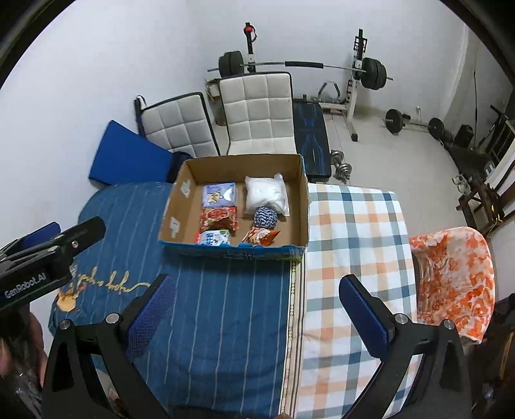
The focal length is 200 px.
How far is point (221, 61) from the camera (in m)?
1.27
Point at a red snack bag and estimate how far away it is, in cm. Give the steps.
Location: (256, 236)
Endpoints: (246, 234), (273, 239)
Size in pixels = sqrt((273 - 246)**2 + (239 - 234)**2) = 27 px
Actual size ~ 6.5 cm
Distance = focal length * actual size / size in pixels = 200 * 6.5 / 27 = 48.1 cm
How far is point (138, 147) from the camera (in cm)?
81.1
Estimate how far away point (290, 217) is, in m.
0.53
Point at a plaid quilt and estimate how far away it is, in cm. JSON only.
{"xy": [358, 234], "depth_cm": 47.6}
